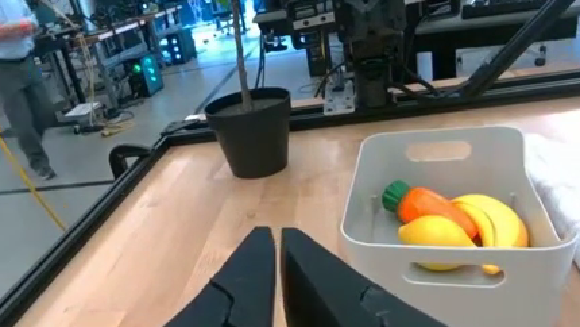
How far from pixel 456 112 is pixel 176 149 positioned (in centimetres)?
45.3

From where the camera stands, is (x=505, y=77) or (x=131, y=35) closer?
(x=505, y=77)

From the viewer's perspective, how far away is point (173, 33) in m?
5.257

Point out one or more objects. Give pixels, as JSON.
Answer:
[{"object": "person", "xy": [4, 41]}]

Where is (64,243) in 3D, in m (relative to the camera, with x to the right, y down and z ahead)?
(-0.266, 0.095, 0.485)

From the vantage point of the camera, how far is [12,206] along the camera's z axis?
272.9 centimetres

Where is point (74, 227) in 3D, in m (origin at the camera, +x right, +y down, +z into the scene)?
(-0.271, 0.081, 0.520)

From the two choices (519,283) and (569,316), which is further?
(569,316)

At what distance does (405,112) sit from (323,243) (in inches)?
13.52

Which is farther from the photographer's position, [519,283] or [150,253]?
[150,253]

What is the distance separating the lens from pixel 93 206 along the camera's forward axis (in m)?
0.566

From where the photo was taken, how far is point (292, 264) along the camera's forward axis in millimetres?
89

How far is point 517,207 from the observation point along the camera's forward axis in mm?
409

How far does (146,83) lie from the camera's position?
4.627 m

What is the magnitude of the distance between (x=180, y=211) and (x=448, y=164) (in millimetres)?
312

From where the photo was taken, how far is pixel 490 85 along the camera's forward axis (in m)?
0.710

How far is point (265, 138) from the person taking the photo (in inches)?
22.19

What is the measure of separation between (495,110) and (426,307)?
455 mm
